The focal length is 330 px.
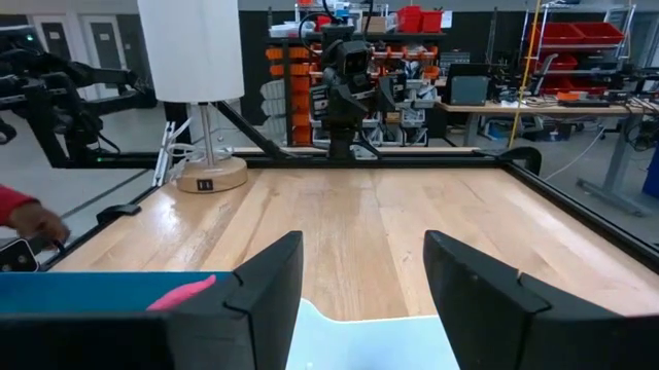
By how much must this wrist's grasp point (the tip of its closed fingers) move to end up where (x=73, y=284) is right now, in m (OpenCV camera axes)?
(-0.218, 0.060, 0.156)

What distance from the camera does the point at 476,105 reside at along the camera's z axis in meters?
2.225

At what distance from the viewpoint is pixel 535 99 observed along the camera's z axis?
2316 millimetres

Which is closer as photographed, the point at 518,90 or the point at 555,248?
the point at 555,248

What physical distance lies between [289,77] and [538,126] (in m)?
2.751

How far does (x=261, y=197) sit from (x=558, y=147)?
4.283 meters

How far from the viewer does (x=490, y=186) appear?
0.644m

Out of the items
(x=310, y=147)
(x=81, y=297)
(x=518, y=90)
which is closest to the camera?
(x=81, y=297)

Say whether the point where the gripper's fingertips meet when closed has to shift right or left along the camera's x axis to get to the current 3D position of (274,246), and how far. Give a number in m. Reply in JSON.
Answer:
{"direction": "left", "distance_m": 0.026}

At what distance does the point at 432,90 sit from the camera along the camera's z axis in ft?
7.299

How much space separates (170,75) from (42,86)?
319mm

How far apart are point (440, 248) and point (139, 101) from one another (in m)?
0.860

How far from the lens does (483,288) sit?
7.1cm

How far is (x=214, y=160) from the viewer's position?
67.0cm

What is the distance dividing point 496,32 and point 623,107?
102.93 inches

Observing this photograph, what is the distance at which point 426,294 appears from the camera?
0.354 meters

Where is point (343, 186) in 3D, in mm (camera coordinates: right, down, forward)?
(24, -1, 649)

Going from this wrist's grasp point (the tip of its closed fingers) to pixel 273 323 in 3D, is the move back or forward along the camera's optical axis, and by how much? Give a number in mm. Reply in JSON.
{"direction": "back", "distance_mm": 37}

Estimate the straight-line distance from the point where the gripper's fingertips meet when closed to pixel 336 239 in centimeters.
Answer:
35.6

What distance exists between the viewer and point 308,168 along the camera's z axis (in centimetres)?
75.3

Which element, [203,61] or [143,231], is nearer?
[143,231]

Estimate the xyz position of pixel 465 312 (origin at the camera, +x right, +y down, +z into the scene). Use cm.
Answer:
(3.2, 3.0, 7.9)

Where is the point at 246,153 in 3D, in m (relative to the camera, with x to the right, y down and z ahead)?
(-0.203, -0.081, 0.800)

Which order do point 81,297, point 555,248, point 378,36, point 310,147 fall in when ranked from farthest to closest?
point 378,36 > point 310,147 > point 555,248 > point 81,297

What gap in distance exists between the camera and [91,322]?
35 millimetres

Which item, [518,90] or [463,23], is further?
[463,23]

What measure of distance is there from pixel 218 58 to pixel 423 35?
6.356ft
